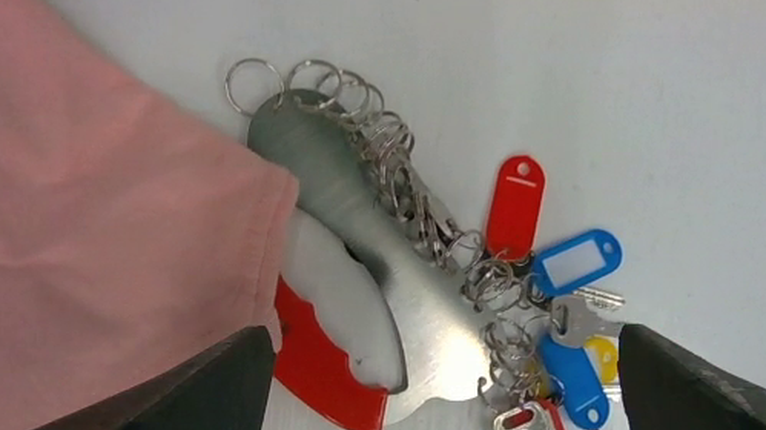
Input: Could the gripper sweep through the whole right half of the photo and hit the red-tagged key located at 515,208?
Output: yes
Input: From the camera's view, if a tape measure were pulled out from the gripper to reach the blue tag located at 590,255, which way would it extend, right or left?
Output: right
